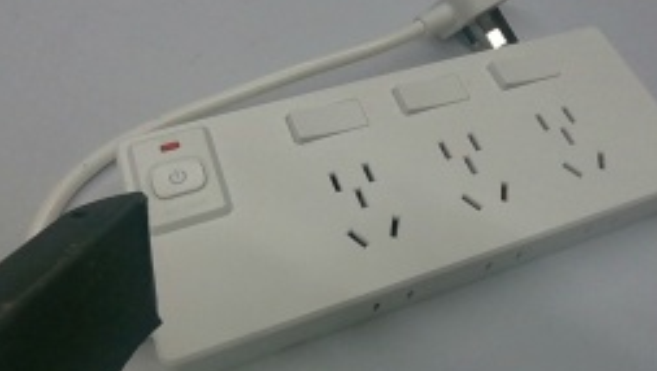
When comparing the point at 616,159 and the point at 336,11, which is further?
the point at 336,11

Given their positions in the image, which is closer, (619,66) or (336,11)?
(619,66)

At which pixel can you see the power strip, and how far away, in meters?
(419, 206), 0.199 meters

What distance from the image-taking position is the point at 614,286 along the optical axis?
0.212 meters

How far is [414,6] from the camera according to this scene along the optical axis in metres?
0.285

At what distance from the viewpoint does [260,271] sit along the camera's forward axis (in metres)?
0.184

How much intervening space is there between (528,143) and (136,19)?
189 mm

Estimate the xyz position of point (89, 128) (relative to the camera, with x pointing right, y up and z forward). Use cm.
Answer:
(-9.9, 2.4, 23.9)

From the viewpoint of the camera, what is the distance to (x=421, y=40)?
0.273 m

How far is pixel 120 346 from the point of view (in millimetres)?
84

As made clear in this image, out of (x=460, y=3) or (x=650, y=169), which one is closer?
(x=650, y=169)

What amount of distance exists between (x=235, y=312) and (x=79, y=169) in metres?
0.092

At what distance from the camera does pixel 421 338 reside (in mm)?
200

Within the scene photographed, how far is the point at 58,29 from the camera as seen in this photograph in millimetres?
266

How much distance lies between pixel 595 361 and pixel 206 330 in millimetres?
136

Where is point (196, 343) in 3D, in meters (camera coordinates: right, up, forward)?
(-0.039, -0.047, 0.172)

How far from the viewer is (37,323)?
0.223 feet

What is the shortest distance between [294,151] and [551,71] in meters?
0.115
